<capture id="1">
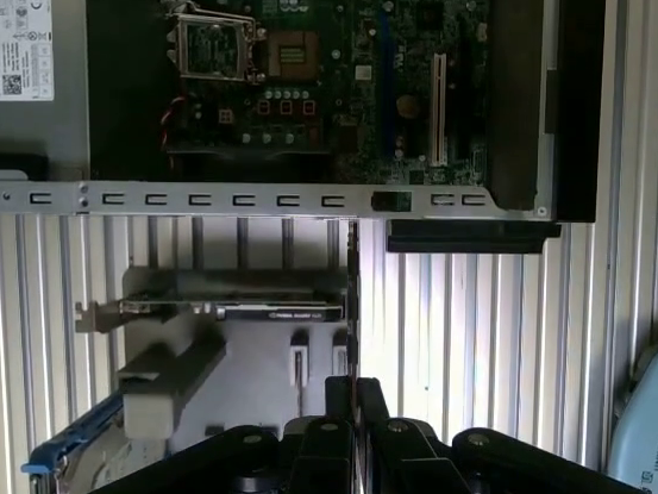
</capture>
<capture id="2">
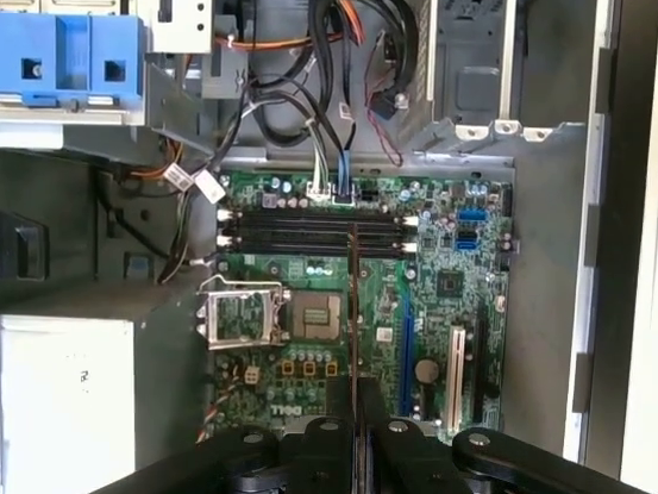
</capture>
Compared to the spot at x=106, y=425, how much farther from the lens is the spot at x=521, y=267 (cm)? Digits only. 10.6
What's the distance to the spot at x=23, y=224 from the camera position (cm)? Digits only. 25.3
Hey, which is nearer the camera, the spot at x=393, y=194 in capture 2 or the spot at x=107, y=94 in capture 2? spot at x=107, y=94 in capture 2
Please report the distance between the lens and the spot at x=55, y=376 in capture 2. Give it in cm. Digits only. 25.8
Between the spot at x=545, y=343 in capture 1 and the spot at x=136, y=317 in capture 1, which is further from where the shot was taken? spot at x=545, y=343 in capture 1
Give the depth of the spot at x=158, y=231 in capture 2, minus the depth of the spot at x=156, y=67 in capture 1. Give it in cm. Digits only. 6.5
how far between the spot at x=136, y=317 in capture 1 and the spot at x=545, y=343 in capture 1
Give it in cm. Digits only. 34.0
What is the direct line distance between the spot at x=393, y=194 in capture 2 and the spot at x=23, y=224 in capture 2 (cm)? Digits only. 25.9
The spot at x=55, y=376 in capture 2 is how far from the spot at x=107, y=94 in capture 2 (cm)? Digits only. 15.7
